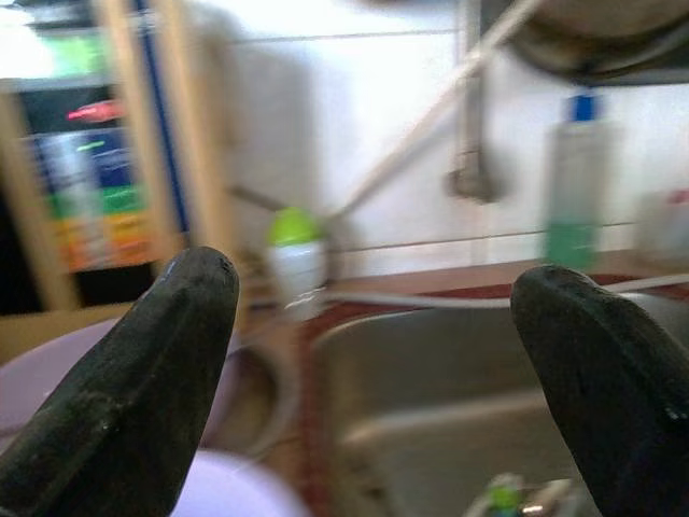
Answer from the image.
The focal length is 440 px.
* **depth of the spot at pixel (640, 63):** 18 inches.
* **the spot at pixel (440, 180) camera distance:** 21 inches.
* **deeper object, the spot at pixel (310, 267) vs the spot at pixel (363, 108):** The spot at pixel (363, 108).
* **the spot at pixel (258, 394) z distance from camera:** 12 inches.
* **the spot at pixel (258, 394) distance from the spot at pixel (640, 63):** 20 inches.
* **depth at the spot at pixel (655, 288):** 19 inches.
* **the spot at pixel (239, 23) camera range:** 18 inches.
